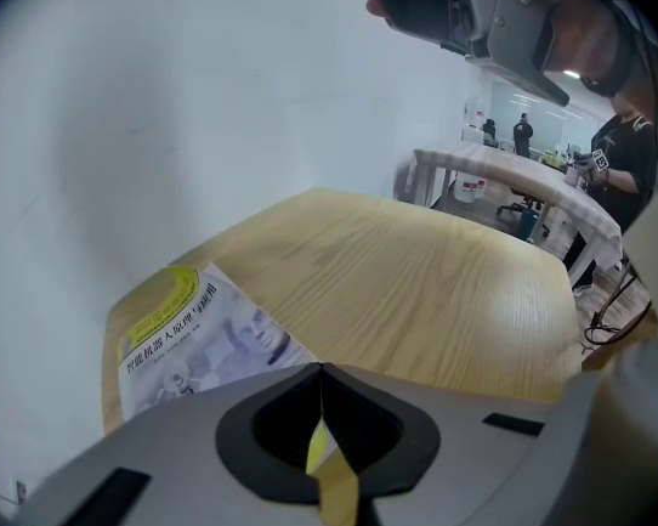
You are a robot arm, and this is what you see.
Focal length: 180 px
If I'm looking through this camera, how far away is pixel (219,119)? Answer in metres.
0.285 m
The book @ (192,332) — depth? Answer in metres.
0.162 m
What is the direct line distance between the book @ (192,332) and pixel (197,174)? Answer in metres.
0.315 m
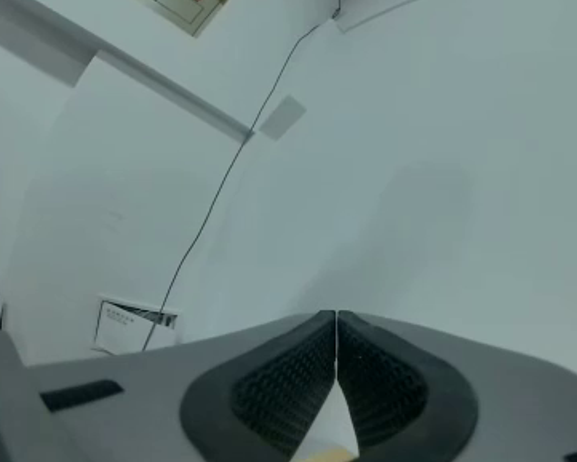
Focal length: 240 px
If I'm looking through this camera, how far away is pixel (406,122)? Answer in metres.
0.523 m
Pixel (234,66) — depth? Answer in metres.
0.855 m
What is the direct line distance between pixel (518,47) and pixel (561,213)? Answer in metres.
0.425 m
